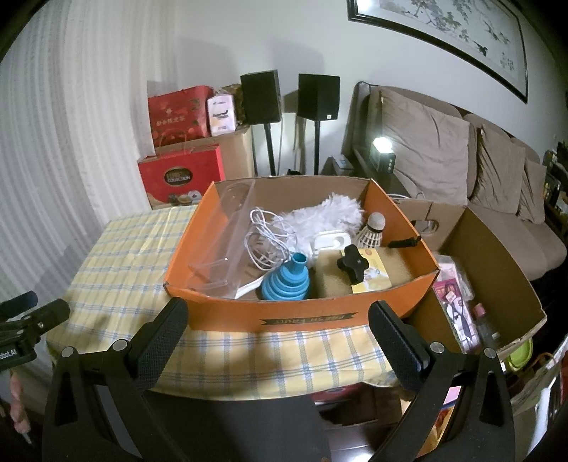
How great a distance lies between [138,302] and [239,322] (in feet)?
0.601

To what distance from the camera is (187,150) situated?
2.268ft

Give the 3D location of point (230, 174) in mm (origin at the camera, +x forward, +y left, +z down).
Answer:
(825, 187, -242)

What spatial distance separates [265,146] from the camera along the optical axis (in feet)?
3.537

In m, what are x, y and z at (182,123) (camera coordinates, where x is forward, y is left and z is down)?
(0.671, 0.348, -0.409)

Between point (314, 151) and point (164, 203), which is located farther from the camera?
point (314, 151)

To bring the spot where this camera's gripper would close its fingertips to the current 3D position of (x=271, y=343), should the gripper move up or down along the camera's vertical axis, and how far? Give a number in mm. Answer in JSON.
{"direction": "down", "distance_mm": 90}

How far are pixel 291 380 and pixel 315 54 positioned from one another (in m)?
1.240

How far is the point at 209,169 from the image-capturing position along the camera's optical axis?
710mm

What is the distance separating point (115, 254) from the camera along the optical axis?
36.8 centimetres

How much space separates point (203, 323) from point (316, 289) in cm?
13.9

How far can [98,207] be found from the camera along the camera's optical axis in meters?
0.436

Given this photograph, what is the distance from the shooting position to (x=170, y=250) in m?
0.376

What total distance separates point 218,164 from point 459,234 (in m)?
0.749

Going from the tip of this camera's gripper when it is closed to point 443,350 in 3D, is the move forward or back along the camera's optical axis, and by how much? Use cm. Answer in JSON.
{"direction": "back", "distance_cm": 7.4}

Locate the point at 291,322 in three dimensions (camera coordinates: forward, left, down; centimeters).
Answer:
(22.4, -1.5, 9.4)

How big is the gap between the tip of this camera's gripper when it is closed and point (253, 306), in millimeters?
74

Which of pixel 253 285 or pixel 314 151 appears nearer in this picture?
pixel 253 285

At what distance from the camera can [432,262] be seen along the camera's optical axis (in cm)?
20.4

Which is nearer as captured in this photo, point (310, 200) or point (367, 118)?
point (310, 200)

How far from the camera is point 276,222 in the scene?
31.2 cm

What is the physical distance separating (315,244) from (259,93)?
69.9 cm

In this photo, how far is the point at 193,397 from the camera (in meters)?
0.182

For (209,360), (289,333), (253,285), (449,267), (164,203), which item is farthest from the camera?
(164,203)

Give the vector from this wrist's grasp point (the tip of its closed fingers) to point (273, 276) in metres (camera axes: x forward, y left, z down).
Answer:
(0.135, 0.007, 0.013)

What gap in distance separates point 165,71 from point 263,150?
67.6 centimetres

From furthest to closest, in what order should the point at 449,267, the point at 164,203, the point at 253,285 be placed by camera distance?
the point at 164,203 → the point at 449,267 → the point at 253,285
